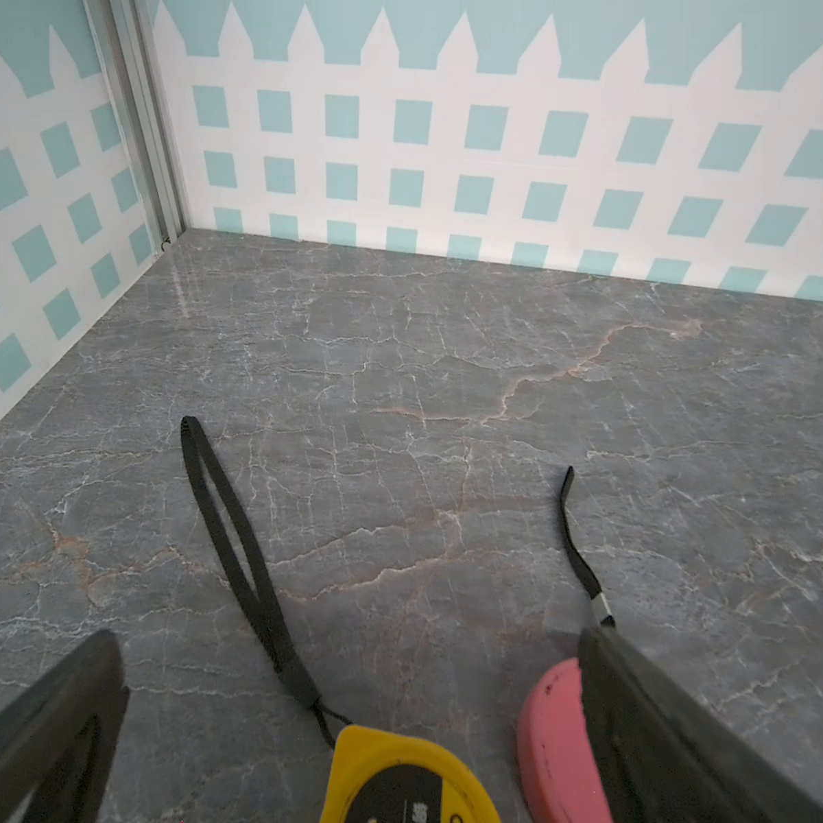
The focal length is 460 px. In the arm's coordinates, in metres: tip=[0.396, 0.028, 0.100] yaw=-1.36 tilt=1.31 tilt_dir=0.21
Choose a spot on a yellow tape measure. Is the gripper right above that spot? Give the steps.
Yellow tape measure: pixel (399, 778)
Where the gripper would land: (343, 753)
Gap right in the picture ~ 0.016 m
Gap up in the picture ~ -0.006 m
Picture right, in the arm's axes = (cos(yaw), sin(yaw)) = (cos(-1.36), sin(-1.36)) = (0.209, -0.978)
Picture up, in the arm's axes = (-sin(yaw), cos(yaw)) = (0.978, 0.209)
Move = gap right * picture right + gap up * picture up = 0.016 * (0.209, -0.978) + (-0.006) * (0.978, 0.209) = (-0.003, -0.017) m
Target = tip + move = (0.396, 0.028) + (-0.003, -0.017) = (0.393, 0.011) m
Length of the move = sqrt((-0.003)**2 + (-0.017)**2) = 0.017 m
Lined up (within 0.02 m)? 0.017 < 0.02, so yes
